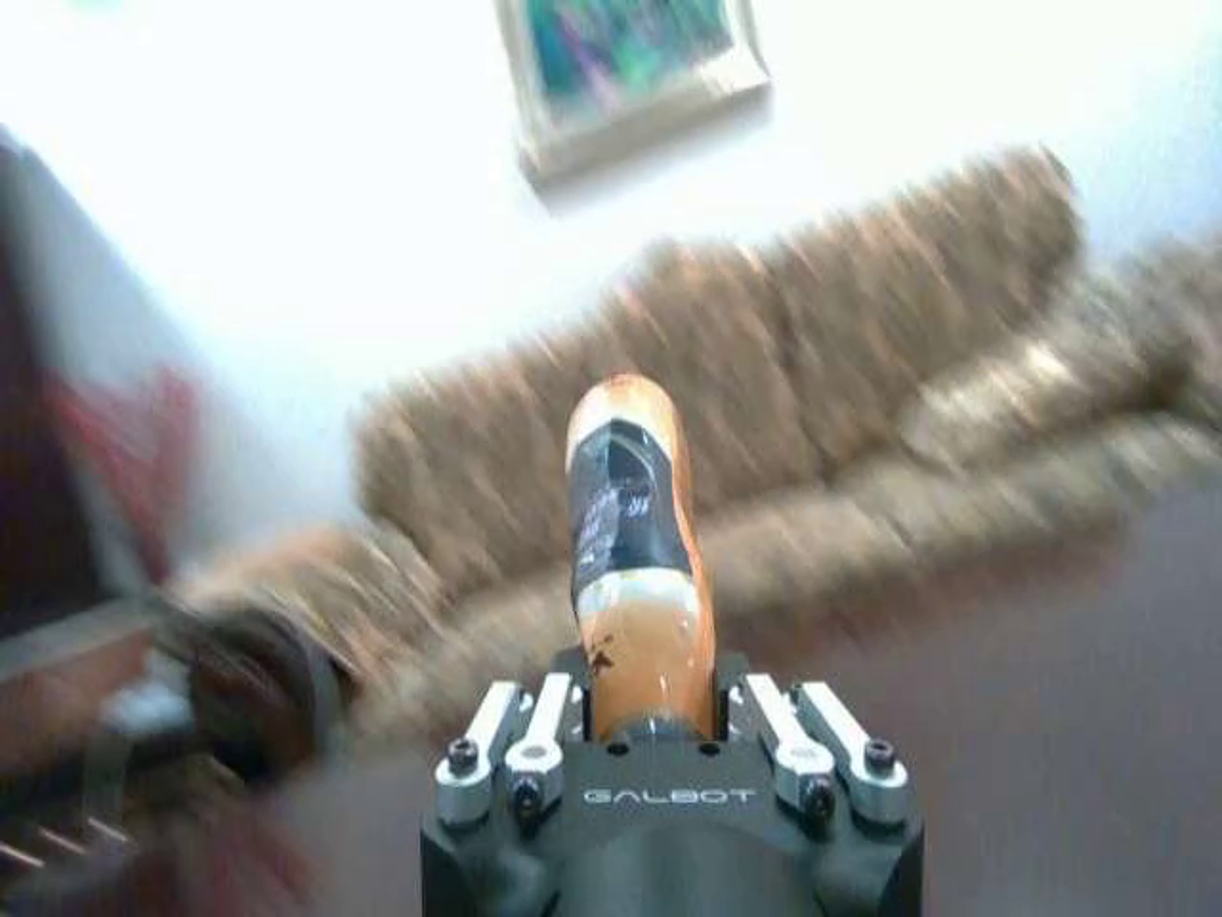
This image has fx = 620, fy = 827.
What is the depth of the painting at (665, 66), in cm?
195.4
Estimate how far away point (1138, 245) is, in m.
1.826
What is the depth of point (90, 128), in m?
2.195
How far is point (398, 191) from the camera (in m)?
2.093
